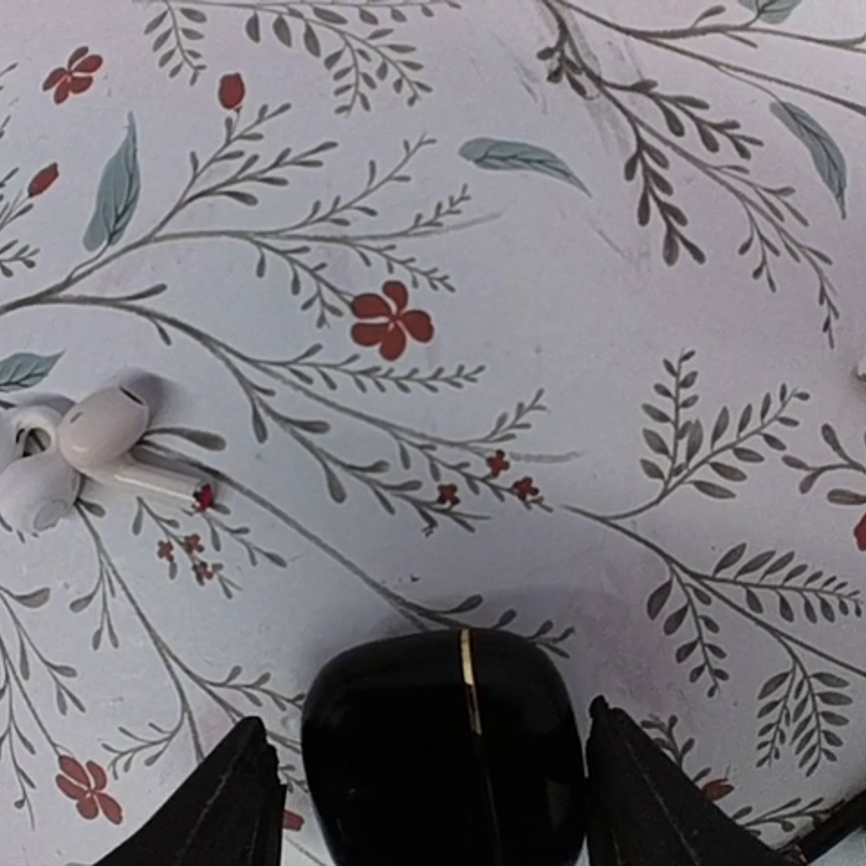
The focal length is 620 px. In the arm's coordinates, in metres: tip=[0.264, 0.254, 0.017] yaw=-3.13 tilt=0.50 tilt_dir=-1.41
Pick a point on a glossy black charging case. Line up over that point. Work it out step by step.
Glossy black charging case: pixel (442, 744)
Spot straight below the gripper: (430, 744)
Error right in the image: about 0.003 m
Error up in the image: about 0.006 m
Image right, in the arm's axes = (cos(yaw), sin(yaw)) = (cos(-3.13), sin(-3.13)) = (-1.000, -0.012)
Image up, in the arm's axes = (-sin(yaw), cos(yaw)) = (0.012, -1.000)
Move = error right * image right + error up * image up = 0.003 * (-1.000, -0.012) + 0.006 * (0.012, -1.000) = (-0.003, -0.006) m
Target = tip + move = (0.264, 0.254) + (-0.003, -0.006) = (0.261, 0.248) m
Distance to move = sqrt((-0.003)^2 + (-0.006)^2) = 0.007 m
Lined up to begin with (within 0.02 m)? 0.007 < 0.02, so yes
